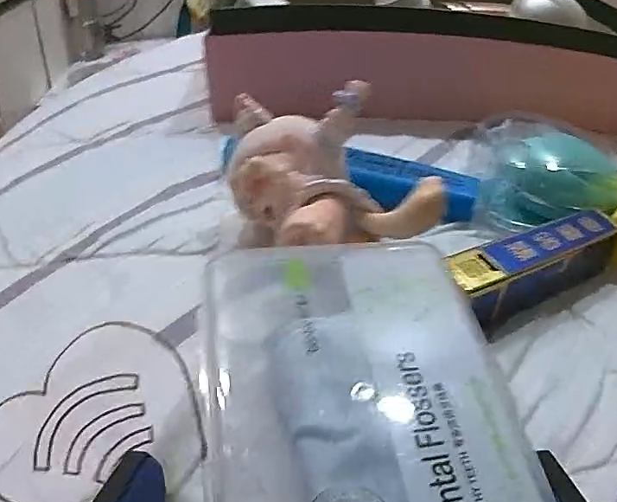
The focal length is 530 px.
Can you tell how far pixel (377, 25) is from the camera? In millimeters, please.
239 millimeters

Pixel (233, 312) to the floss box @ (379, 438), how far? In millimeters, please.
41 millimeters

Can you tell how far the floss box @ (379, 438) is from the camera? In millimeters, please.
84 millimeters

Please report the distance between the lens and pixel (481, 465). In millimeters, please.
80 millimeters

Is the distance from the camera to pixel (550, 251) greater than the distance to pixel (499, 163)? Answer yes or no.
no

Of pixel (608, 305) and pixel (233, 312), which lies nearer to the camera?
pixel (233, 312)

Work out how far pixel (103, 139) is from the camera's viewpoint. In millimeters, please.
247 millimeters

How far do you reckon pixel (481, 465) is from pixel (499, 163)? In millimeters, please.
140 millimeters

